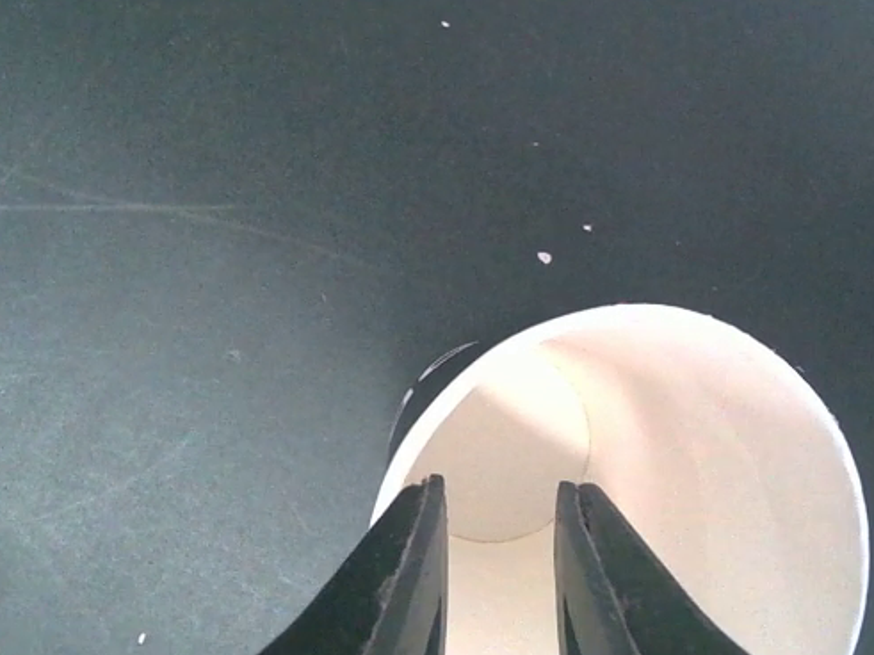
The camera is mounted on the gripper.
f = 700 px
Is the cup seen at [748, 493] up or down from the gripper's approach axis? down
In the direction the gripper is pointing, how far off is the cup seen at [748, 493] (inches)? 1.5 inches
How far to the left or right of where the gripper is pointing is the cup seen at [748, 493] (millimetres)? 51 millimetres to the right
